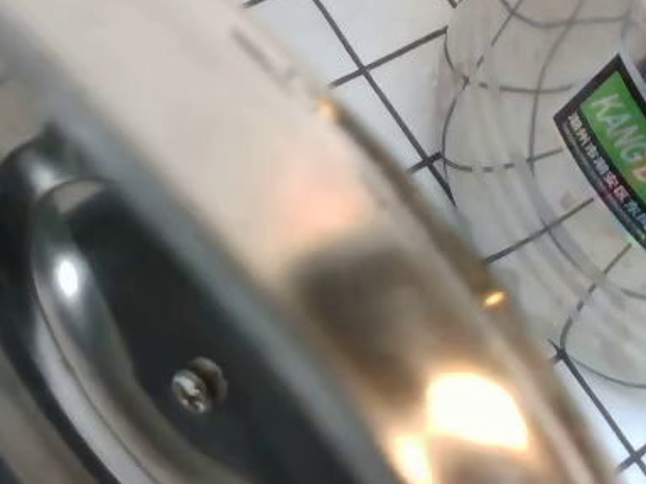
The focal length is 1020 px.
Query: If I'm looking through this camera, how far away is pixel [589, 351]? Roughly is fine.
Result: 14 in
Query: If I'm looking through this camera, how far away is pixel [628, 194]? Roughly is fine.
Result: 11 in
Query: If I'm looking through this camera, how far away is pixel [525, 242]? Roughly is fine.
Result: 13 in
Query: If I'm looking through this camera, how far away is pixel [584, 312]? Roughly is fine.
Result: 13 in
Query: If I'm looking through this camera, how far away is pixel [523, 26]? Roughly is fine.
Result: 12 in
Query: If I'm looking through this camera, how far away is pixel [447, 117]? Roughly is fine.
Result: 14 in
